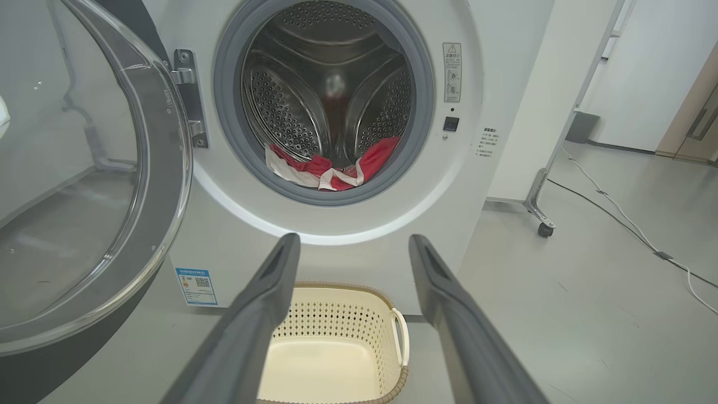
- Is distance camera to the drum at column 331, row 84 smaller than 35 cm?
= no
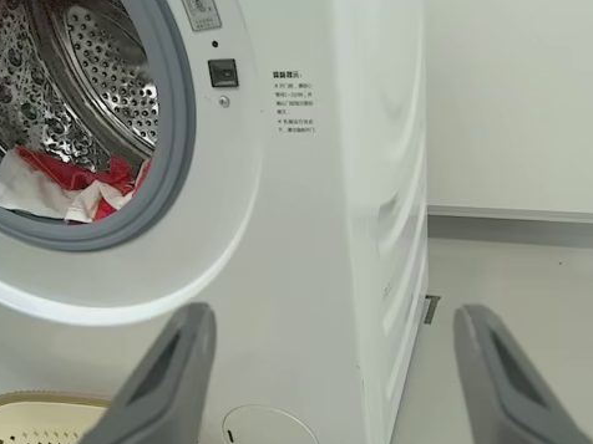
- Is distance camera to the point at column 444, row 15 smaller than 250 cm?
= yes
